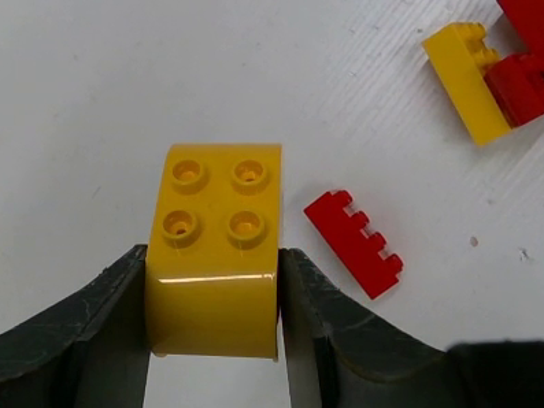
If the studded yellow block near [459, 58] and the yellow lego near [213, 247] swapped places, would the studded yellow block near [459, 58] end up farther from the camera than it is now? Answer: no
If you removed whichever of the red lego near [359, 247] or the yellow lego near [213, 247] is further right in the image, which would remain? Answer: the yellow lego
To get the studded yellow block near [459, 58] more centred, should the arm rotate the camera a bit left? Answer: no
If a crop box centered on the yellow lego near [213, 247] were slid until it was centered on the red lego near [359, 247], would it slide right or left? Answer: right
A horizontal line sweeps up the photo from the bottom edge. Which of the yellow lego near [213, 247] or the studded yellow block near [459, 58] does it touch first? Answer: the yellow lego
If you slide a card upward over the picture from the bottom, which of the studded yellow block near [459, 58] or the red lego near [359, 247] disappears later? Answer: the studded yellow block
